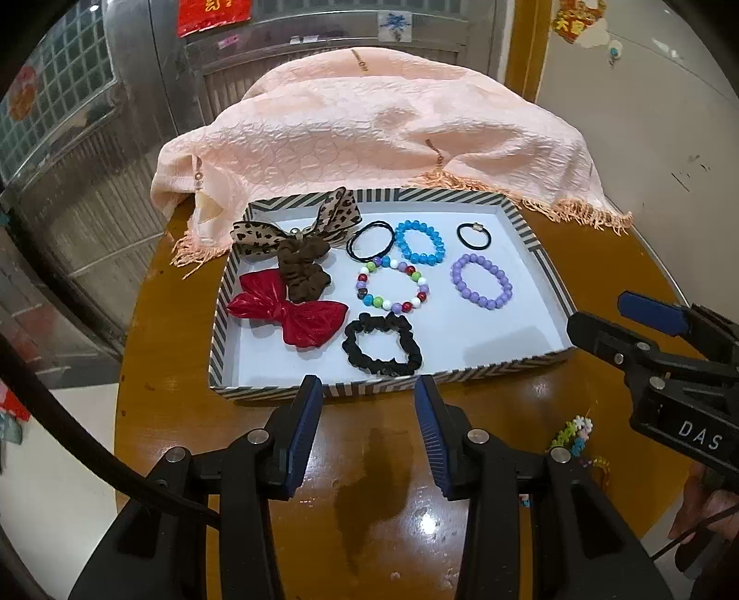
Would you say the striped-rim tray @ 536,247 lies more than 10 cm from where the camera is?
Yes
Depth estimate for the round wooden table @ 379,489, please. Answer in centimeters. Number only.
17.9
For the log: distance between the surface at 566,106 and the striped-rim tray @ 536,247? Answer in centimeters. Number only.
53.9
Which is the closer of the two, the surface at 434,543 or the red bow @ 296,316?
surface at 434,543
